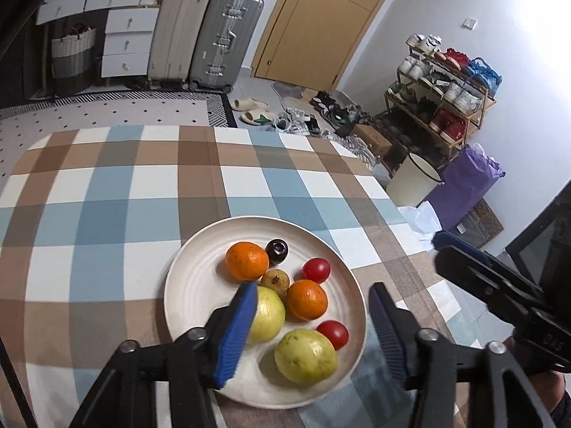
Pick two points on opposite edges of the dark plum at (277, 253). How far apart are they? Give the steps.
Actual size ≈ 3.2 cm
Endpoints: (273, 239), (280, 263)
Size in pixels = √((280 − 273)² + (263 − 239)²) = 25 px
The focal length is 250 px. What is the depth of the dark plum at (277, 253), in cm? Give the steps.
Depth = focal length × actual size ÷ size in pixels = 250 × 3.2 ÷ 25 = 32.0 cm
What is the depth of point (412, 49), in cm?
164.0
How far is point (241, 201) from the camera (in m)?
0.39
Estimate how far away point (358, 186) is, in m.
0.57
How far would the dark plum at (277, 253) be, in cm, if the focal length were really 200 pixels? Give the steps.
Depth = focal length × actual size ÷ size in pixels = 200 × 3.2 ÷ 25 = 25.6 cm
